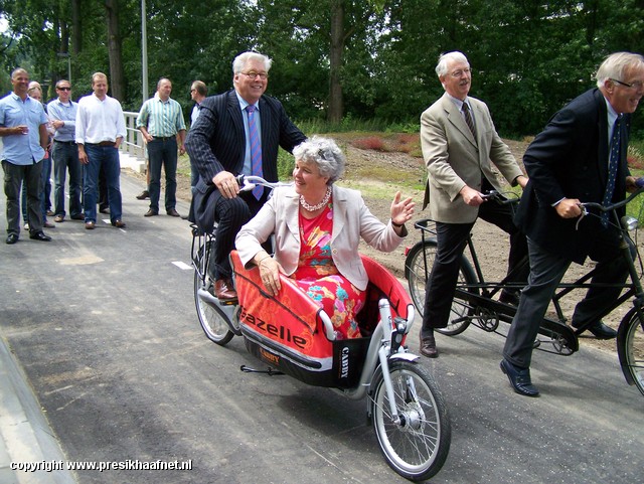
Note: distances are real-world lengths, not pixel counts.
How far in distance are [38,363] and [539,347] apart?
379 centimetres

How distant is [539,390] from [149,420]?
8.57 ft

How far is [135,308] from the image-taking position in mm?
6512

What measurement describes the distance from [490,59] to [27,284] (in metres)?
34.8

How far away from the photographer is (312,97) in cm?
4075

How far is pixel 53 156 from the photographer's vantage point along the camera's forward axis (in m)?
10.9

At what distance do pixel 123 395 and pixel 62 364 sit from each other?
760 mm

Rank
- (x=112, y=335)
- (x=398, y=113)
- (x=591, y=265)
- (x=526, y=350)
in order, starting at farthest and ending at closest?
1. (x=398, y=113)
2. (x=591, y=265)
3. (x=112, y=335)
4. (x=526, y=350)

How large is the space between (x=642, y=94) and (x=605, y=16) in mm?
34803

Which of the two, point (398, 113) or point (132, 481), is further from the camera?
point (398, 113)

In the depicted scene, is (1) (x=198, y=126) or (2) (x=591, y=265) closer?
(1) (x=198, y=126)

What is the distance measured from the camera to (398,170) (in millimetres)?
17750

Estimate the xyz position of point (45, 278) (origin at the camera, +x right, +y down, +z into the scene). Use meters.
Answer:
(-2.89, 0.38, 7.48)

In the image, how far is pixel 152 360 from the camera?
5250mm

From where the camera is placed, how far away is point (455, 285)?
5504mm

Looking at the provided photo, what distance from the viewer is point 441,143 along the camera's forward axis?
5316 mm

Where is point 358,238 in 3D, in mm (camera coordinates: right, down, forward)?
(231, -19, 4492)

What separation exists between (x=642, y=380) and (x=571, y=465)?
123 centimetres

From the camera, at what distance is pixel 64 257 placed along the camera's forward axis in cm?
848

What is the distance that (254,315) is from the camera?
4445 mm

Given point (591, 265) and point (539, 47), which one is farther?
point (539, 47)

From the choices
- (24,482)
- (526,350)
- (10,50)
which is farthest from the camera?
(10,50)

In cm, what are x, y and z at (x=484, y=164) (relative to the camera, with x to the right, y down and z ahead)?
(124, -59, 547)
